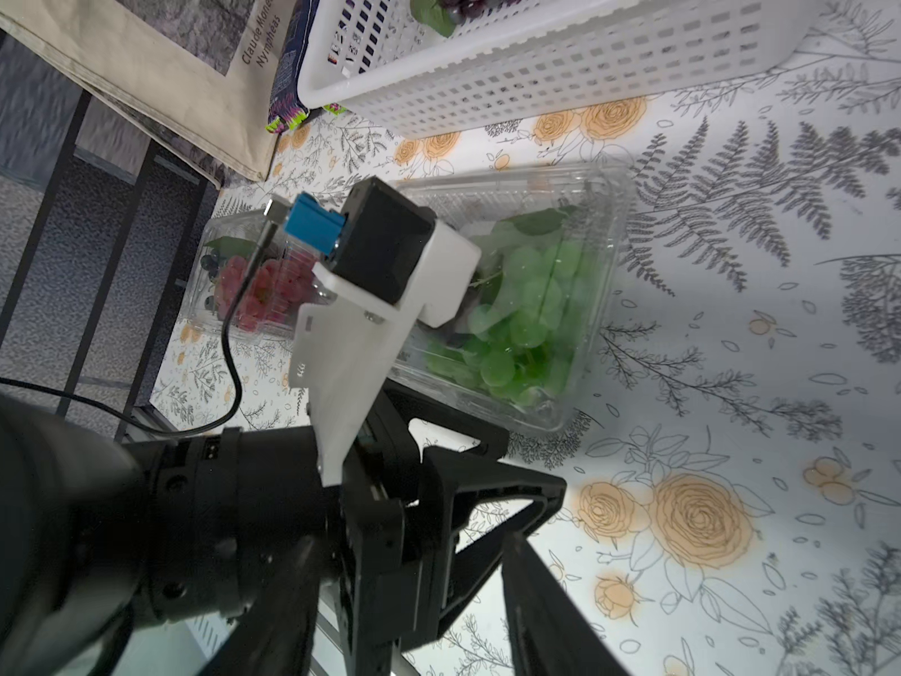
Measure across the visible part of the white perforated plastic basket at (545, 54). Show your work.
Physical size ≈ 30.6 cm
Opposite edges: (302, 69), (764, 69)
Apparent size = 764 − 302 = 462 px
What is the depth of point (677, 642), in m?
0.177
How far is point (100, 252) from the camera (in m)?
0.590
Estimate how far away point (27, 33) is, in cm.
41.9
